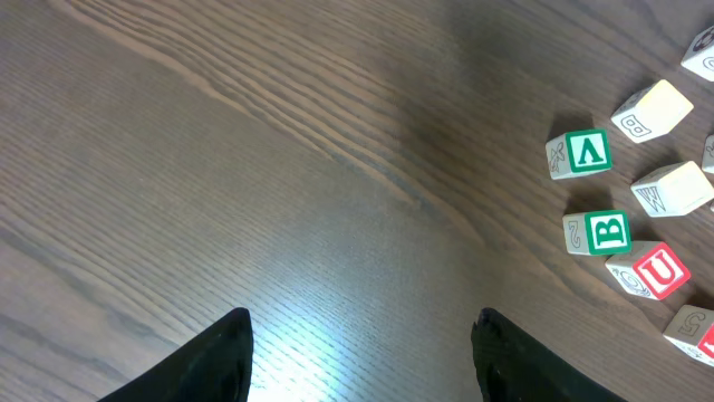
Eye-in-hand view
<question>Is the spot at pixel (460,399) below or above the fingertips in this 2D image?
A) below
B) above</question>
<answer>A) below</answer>
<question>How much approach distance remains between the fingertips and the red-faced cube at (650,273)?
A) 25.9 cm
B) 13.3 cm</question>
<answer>B) 13.3 cm</answer>
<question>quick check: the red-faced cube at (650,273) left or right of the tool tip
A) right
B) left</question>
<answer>A) right</answer>
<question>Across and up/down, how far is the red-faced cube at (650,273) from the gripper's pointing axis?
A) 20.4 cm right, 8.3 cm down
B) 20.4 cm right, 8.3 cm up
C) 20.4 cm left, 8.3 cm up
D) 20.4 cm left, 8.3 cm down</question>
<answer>A) 20.4 cm right, 8.3 cm down</answer>
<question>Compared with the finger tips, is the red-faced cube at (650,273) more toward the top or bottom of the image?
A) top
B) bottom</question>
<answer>A) top</answer>
